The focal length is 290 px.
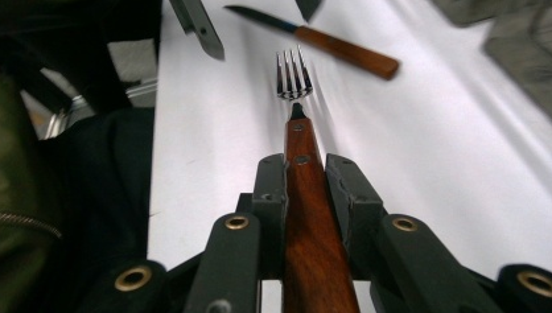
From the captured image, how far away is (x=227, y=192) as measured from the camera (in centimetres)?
19.2

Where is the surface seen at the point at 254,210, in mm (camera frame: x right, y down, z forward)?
(-5, 14, 72)

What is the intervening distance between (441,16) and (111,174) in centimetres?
34.9

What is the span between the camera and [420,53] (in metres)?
0.23

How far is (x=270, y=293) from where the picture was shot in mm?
150

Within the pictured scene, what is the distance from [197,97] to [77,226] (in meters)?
0.17

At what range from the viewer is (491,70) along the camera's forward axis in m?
0.20

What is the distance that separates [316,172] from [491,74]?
0.18 metres

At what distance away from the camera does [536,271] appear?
56mm

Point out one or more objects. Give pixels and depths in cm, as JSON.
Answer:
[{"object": "tines", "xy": [293, 77], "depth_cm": 23.6}, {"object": "wooden-handled knife", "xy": [340, 52], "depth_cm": 23.2}]

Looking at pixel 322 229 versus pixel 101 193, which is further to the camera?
pixel 101 193

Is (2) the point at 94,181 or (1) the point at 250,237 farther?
(2) the point at 94,181

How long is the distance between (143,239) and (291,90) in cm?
20.1

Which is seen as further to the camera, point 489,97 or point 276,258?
point 489,97

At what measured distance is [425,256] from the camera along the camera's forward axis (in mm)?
57

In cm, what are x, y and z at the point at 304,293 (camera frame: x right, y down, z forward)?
(0.6, 2.9, 6.1)

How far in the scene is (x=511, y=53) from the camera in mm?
191

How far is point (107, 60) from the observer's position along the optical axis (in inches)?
14.85
